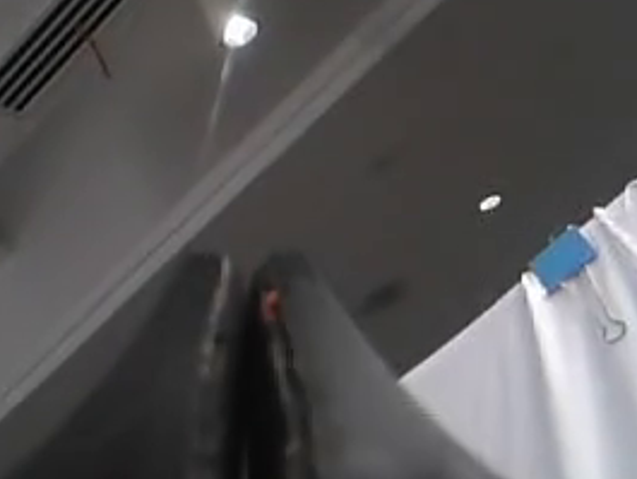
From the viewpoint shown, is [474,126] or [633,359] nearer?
[633,359]

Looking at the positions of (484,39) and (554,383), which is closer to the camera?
(554,383)

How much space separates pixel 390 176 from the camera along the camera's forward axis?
2.570 meters

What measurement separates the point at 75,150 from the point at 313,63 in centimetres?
75.5

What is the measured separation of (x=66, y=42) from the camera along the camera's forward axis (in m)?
2.637

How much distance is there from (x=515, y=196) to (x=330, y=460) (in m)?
2.625

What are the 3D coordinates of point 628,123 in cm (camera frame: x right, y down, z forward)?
(65.9, -24.9, 258.1)

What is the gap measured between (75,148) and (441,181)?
0.935 metres

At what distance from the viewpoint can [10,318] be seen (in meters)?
2.944

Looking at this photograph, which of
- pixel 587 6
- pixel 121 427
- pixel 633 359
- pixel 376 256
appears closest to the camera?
pixel 121 427

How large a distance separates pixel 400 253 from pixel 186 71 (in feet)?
2.112

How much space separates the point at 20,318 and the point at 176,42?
78.8cm

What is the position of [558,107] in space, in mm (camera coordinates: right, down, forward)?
(503, -279, 2521)

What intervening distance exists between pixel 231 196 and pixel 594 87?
2.594 ft

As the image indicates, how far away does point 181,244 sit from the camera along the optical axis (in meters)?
2.630

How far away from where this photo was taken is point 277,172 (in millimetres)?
2506

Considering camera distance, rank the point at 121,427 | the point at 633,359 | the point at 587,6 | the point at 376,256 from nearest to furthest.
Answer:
1. the point at 121,427
2. the point at 633,359
3. the point at 587,6
4. the point at 376,256

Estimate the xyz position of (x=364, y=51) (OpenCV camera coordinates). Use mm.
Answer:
(94, -378, 2385)

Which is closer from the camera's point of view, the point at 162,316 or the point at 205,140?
the point at 162,316

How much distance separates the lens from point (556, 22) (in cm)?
237.7

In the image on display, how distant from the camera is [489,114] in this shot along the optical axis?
2.504m

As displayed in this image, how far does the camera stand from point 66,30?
260.6cm

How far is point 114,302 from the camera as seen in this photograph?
8.984ft
